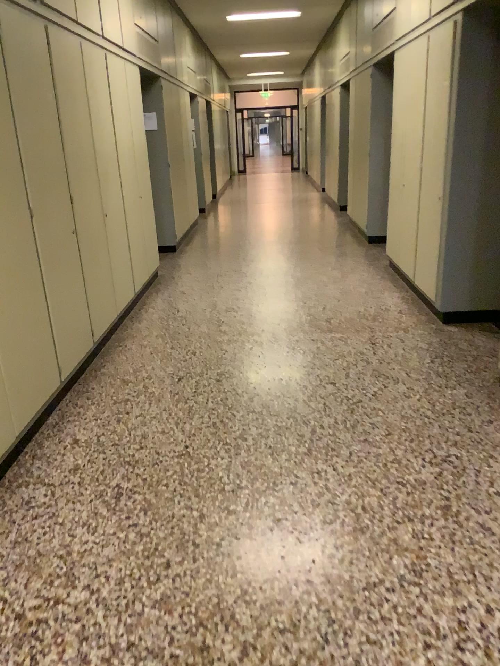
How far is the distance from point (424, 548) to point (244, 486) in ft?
2.64

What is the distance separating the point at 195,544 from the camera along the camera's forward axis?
215 centimetres

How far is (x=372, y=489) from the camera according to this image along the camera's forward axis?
7.94ft

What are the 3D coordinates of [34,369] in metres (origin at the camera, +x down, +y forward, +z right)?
(0.23, 2.86, -1.12)

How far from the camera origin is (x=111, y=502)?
7.93 feet

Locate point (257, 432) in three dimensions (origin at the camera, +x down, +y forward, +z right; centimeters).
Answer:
(57, 293, 5)

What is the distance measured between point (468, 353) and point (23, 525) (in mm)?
2924

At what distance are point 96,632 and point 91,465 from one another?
996 millimetres

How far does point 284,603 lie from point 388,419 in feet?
4.51

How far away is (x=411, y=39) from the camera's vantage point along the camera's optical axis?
4625mm

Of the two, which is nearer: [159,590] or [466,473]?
[159,590]

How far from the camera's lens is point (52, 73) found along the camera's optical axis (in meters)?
3.21

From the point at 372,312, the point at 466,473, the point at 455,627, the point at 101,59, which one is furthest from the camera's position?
the point at 372,312

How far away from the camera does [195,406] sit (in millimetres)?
3242

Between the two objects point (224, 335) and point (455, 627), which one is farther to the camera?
point (224, 335)

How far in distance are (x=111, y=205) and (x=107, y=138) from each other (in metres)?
0.51

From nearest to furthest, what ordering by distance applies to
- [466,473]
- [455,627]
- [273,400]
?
[455,627] < [466,473] < [273,400]

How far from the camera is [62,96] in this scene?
3.35 metres

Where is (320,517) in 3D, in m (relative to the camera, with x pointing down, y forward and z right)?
(0.79, 2.26, 0.29)

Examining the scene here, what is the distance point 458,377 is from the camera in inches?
135

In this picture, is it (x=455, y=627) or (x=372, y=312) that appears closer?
(x=455, y=627)

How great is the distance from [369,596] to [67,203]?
2.74 metres

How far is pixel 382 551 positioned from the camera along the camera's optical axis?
2062mm
